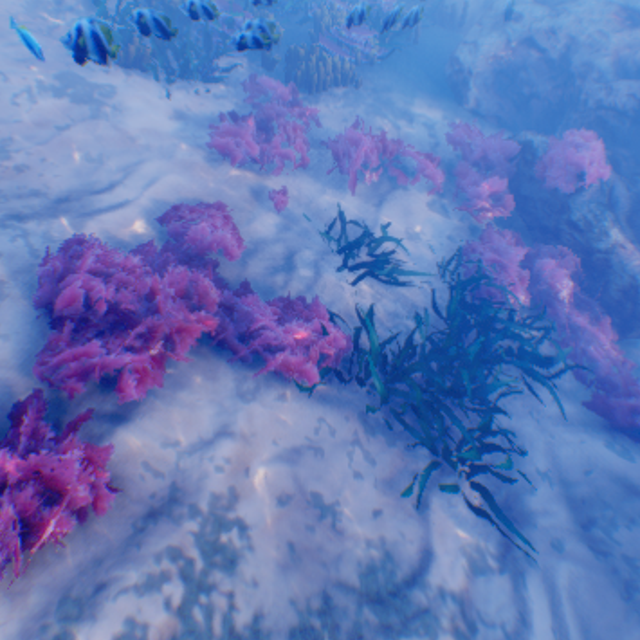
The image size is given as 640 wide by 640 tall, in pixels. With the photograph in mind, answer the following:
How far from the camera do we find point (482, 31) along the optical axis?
13316 millimetres

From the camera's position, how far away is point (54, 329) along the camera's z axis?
6034mm

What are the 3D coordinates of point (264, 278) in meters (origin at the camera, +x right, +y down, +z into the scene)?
(-0.79, -0.63, 8.26)

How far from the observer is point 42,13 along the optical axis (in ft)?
34.8

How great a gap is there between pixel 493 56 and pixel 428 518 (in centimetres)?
1082

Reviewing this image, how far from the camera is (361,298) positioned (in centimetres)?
872

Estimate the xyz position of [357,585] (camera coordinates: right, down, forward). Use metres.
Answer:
(0.36, 2.42, 5.76)

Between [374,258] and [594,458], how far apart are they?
4.13m

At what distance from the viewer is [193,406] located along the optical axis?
6.27 meters

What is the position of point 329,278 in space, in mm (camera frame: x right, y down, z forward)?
(146, -673, 8763)

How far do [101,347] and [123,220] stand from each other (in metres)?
2.93

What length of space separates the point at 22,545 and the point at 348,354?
175 inches

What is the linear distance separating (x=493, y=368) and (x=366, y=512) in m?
3.49

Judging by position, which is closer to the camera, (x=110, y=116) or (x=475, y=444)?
(x=475, y=444)

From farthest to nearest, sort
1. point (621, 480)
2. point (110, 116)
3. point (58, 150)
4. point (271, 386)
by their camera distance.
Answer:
point (110, 116), point (58, 150), point (621, 480), point (271, 386)

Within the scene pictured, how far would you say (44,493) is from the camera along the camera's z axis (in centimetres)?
448

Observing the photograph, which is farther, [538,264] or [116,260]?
[538,264]

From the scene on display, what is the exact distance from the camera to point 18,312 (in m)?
6.01

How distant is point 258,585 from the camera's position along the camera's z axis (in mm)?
5253

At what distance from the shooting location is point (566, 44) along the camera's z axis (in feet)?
41.0

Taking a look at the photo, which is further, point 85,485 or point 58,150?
point 58,150

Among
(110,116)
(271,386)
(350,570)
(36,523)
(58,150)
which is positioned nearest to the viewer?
(36,523)

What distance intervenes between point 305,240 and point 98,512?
17.5 feet
